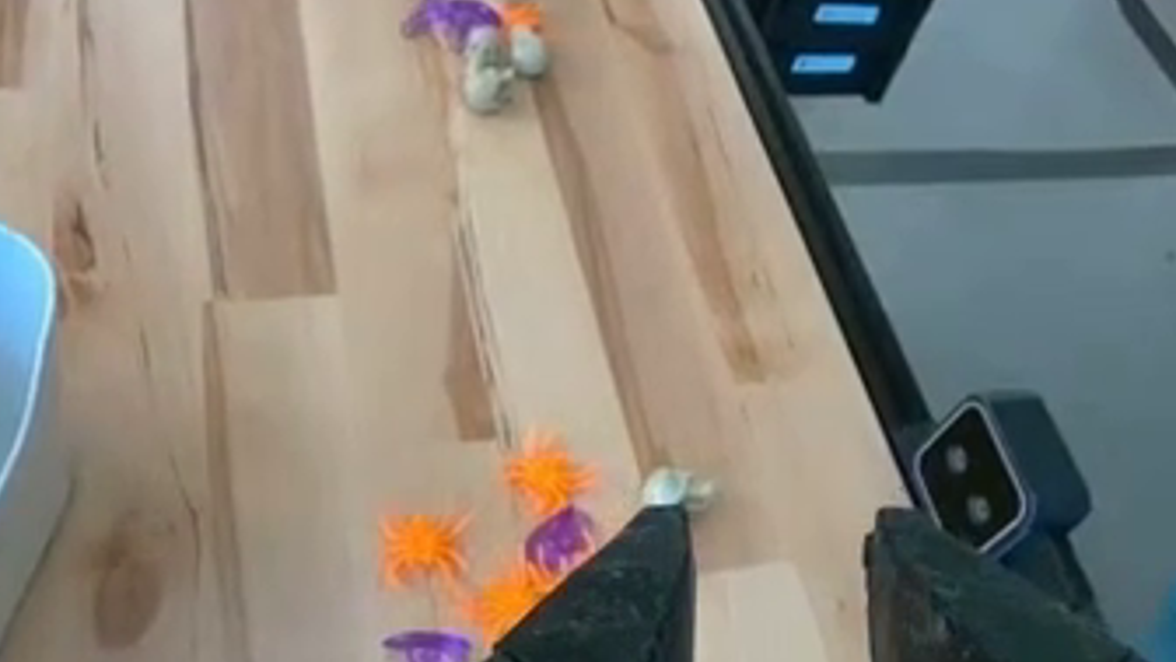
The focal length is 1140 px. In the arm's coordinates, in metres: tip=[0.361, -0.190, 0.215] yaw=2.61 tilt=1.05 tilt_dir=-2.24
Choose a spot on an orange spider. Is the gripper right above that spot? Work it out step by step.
Orange spider: pixel (551, 478)
Where the gripper would land: below the image
Gap right in the image ≈ -0.004 m
Gap up in the image ≈ 0.152 m
Image right, in the arm's axes = (cos(yaw), sin(yaw)) = (cos(2.61), sin(2.61)) = (-0.862, 0.507)
Image up, in the arm's axes = (-sin(yaw), cos(yaw)) = (-0.507, -0.862)
Move = gap right * image right + gap up * image up = -0.004 * (-0.862, 0.507) + 0.152 * (-0.507, -0.862) = (-0.074, -0.133) m
Target = tip + move = (0.361, -0.190) + (-0.074, -0.133) = (0.287, -0.323) m
Length of the move = sqrt((-0.074)^2 + (-0.133)^2) = 0.152 m
Lined up (within 0.02 m)? 0.152 >= 0.02, so no
